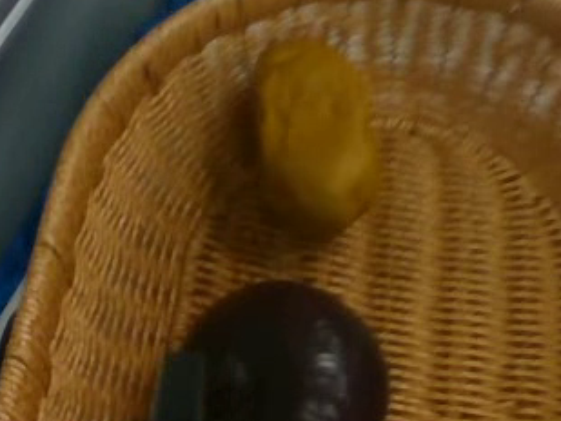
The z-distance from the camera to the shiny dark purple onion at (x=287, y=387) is 36.8 cm.
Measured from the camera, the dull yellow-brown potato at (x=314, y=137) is 44.7 cm away.
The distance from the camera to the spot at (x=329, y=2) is 49.2 cm.
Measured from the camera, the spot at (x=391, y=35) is 50.3 cm away.
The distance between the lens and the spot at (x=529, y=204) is 49.1 cm.
